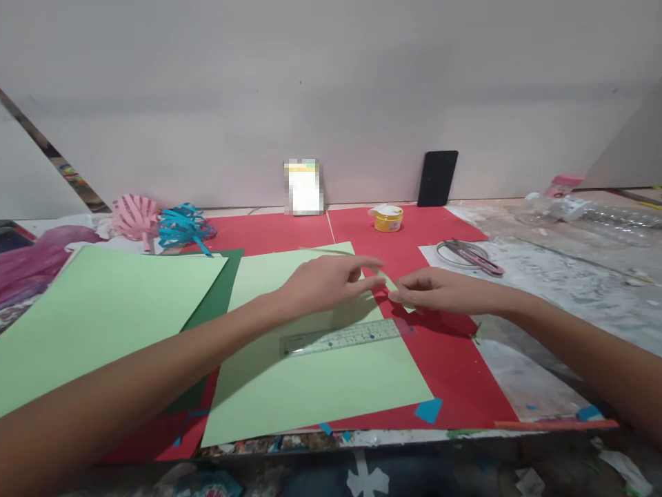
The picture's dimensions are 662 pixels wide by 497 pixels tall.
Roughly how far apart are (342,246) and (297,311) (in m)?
0.198

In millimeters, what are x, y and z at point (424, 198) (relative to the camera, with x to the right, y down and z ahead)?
(231, -163, 532)

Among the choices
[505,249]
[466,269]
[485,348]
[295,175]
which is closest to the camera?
[485,348]

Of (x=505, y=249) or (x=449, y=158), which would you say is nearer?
(x=505, y=249)

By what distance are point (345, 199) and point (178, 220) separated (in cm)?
40.2

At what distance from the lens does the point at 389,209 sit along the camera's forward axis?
0.440m

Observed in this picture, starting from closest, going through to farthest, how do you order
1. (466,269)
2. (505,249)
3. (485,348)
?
(485,348) < (466,269) < (505,249)

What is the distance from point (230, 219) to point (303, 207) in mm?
186

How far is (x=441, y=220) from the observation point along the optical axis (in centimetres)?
49.0

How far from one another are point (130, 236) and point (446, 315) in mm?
609

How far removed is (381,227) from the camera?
17.87 inches

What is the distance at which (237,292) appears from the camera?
32.5cm

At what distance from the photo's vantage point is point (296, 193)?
1.631ft

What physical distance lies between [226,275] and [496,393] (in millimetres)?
379

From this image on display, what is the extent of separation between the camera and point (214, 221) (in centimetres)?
53.1

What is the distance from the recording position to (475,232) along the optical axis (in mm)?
441

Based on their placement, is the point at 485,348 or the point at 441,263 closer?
the point at 485,348

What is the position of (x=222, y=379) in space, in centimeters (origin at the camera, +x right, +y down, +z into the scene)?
(-13.1, 21.1, 26.8)

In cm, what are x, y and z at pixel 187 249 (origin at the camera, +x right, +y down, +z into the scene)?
(-28.6, 0.1, 44.1)

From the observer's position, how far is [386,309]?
28.9 cm

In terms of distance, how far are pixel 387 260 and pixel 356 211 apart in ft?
0.804

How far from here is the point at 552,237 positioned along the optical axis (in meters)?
0.417
